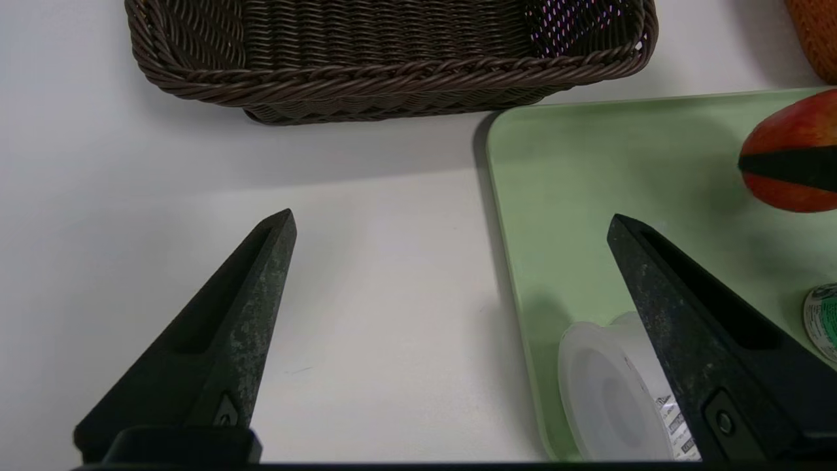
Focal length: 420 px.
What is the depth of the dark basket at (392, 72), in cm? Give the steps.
True size ≈ 28.5 cm
Opposite edges: (137, 62), (647, 62)
Size in the image = 647 - 137 = 510 px
Depth = focal length · true size / size in the image = 420 · 28.5 / 510 = 23.5 cm
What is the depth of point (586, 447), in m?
0.258
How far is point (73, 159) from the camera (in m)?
0.295
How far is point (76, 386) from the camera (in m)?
0.258
